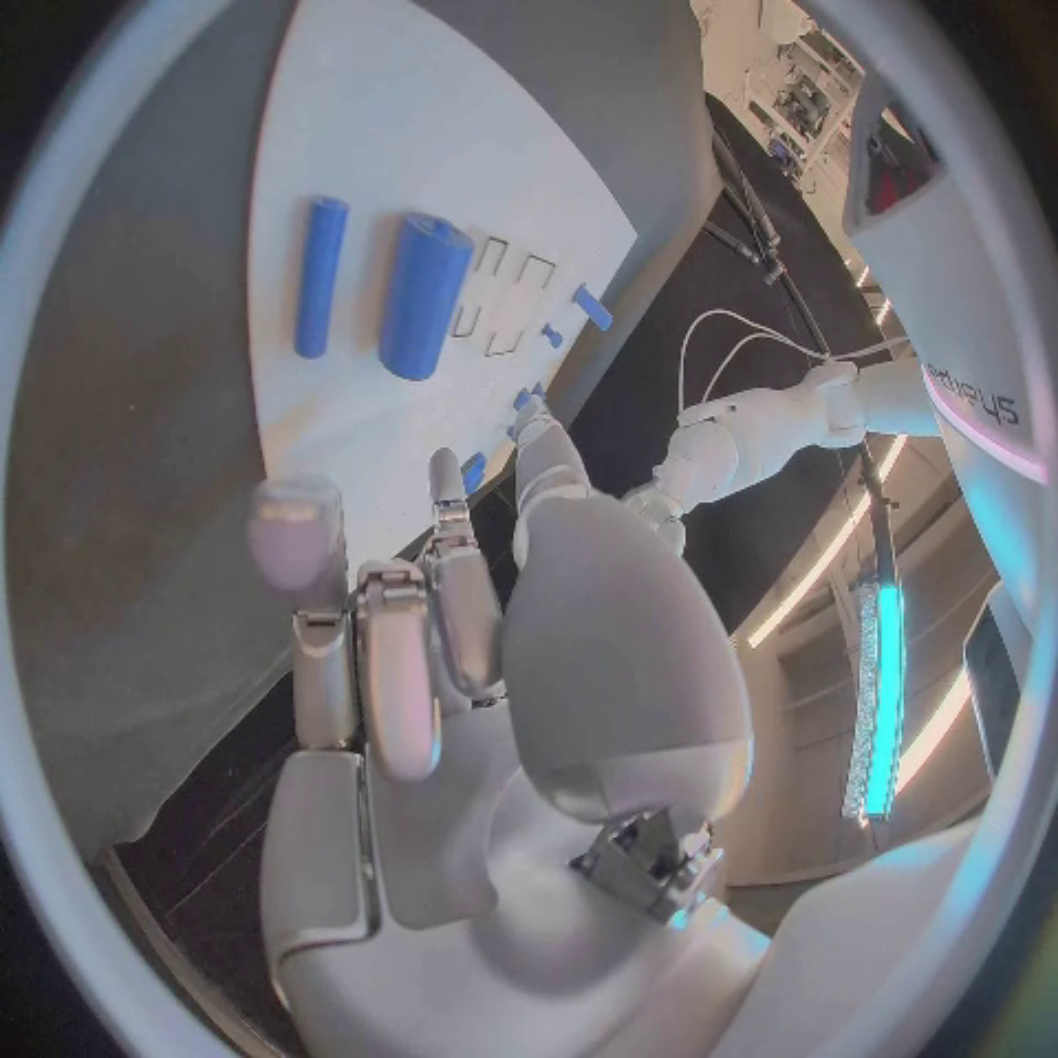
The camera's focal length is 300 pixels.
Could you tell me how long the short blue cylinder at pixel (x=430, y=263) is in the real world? 2.4 inches
